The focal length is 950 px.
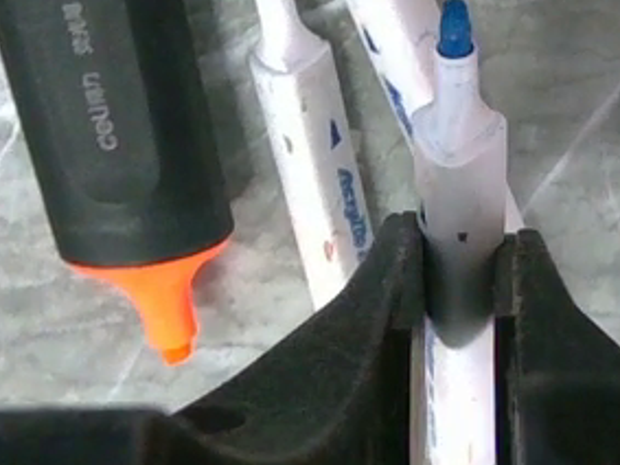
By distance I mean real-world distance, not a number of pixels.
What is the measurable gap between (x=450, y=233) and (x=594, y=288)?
58 mm

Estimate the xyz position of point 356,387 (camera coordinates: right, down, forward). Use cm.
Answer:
(0.5, 1.4, 8.9)

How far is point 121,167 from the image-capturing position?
0.149m

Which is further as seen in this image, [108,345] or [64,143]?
[108,345]

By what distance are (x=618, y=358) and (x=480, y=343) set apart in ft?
0.180

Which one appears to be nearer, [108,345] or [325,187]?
[325,187]

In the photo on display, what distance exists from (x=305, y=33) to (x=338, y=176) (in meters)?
0.026

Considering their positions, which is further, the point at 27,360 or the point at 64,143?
the point at 27,360

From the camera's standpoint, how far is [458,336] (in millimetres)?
147

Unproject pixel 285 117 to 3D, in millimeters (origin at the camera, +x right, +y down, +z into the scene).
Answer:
(-3, -18, 150)

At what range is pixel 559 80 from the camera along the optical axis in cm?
15.4

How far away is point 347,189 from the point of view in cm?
16.2

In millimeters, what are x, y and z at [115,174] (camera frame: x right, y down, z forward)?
(-28, -9, 149)

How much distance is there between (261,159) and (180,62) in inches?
1.06

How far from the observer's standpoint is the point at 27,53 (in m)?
0.141

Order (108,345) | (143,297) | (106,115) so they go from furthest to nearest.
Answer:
1. (108,345)
2. (143,297)
3. (106,115)

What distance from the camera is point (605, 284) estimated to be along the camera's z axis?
179 mm

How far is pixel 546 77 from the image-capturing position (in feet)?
0.505

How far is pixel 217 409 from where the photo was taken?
0.287 feet

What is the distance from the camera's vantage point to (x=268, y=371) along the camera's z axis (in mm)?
97

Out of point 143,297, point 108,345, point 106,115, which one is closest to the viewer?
point 106,115

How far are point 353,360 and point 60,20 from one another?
0.070 metres
